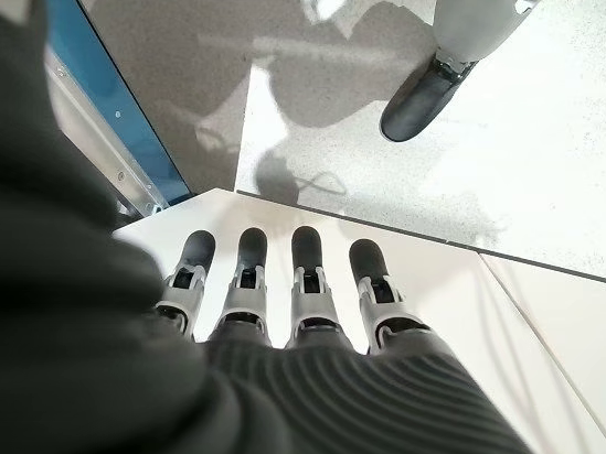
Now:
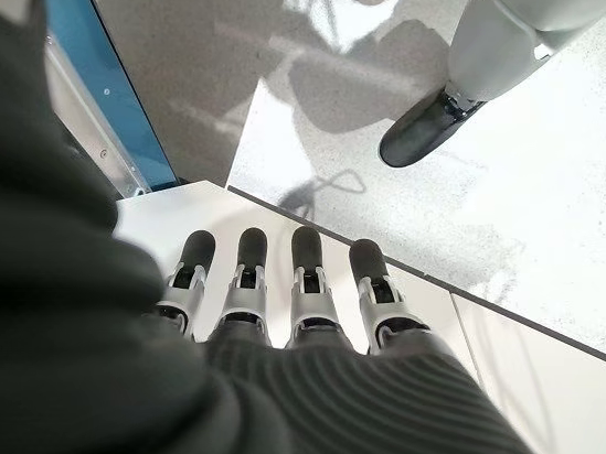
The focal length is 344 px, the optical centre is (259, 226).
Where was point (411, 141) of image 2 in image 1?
[411, 113]
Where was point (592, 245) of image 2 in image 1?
out of view
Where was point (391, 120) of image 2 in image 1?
[387, 97]
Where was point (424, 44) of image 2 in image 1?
[406, 17]
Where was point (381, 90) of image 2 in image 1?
[372, 70]
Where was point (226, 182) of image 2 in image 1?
[234, 187]
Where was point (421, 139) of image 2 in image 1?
[420, 109]
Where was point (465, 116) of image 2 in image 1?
[460, 78]
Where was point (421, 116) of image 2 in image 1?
[416, 86]
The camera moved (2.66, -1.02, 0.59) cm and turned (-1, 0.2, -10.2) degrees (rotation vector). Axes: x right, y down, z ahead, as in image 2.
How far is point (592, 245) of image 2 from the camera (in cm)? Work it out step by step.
Match in image 1: out of view, so can't triangulate
Depth: about 46.3 cm
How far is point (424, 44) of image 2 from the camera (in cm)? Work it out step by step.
Match in image 1: (406, 17)
Lens distortion: too large to triangulate
Depth: about 46.7 cm
